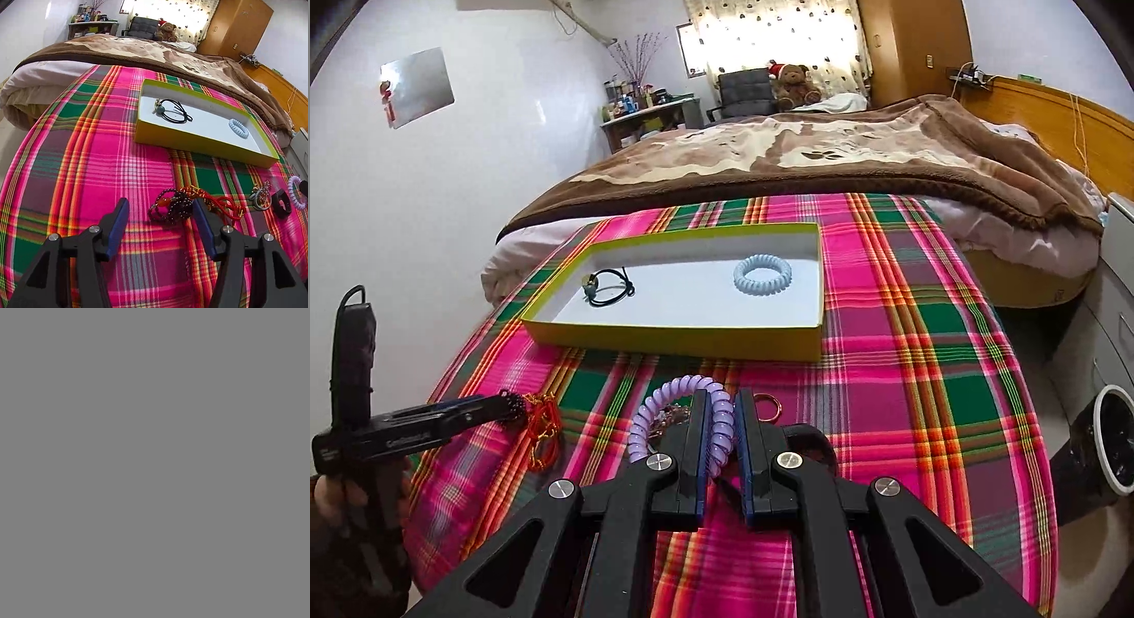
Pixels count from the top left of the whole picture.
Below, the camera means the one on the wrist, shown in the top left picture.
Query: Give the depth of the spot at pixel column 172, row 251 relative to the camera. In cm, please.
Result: about 10.8cm
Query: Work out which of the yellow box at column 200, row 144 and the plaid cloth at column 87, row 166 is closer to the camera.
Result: the plaid cloth
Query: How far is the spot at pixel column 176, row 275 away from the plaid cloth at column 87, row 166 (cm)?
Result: about 13.8cm
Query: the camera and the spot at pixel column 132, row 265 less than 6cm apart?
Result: no
